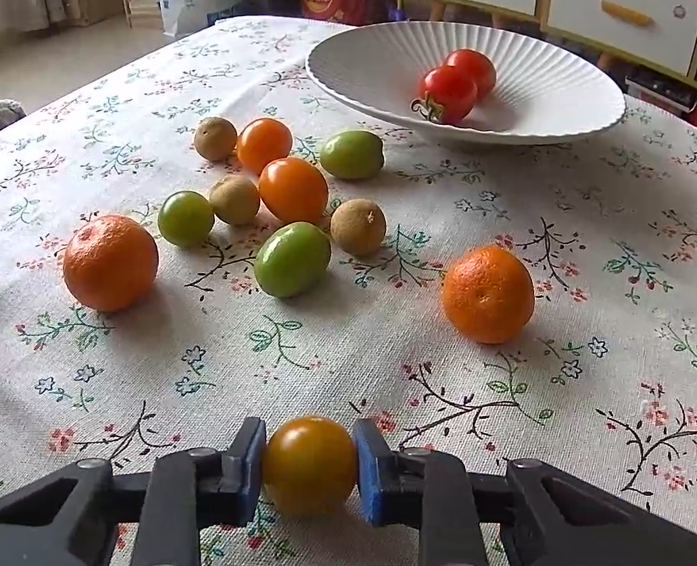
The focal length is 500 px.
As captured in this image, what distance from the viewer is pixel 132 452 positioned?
0.504ft

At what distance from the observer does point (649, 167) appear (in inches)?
12.05

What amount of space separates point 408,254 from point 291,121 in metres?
0.149

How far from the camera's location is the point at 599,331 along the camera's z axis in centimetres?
19.8

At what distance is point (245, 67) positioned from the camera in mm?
400

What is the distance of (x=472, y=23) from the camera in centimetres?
115.8

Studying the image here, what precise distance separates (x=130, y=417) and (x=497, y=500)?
0.432ft

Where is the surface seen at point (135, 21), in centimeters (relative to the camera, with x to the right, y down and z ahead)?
(-79.0, -102.3, 162.0)

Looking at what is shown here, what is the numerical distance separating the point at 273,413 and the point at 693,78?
3.919 ft

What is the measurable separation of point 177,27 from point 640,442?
175.7 centimetres

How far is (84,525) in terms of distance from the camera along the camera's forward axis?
6.3 centimetres

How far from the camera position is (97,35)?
1636mm

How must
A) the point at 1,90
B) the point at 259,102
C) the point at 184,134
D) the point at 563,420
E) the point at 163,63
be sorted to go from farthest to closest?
1. the point at 1,90
2. the point at 163,63
3. the point at 259,102
4. the point at 184,134
5. the point at 563,420

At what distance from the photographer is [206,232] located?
8.96 inches

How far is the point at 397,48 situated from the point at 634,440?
1.023ft

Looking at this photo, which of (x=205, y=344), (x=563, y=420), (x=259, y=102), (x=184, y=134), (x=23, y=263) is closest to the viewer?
(x=563, y=420)

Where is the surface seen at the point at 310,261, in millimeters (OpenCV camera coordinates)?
(-15, -9, 200)

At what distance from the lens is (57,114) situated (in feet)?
1.181

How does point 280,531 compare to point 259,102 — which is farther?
point 259,102

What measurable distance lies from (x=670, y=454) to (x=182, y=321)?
0.667 ft

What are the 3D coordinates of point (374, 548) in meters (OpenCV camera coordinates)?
(0.009, 0.079, 0.135)

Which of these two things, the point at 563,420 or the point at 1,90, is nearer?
the point at 563,420

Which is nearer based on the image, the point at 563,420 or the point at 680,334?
the point at 563,420
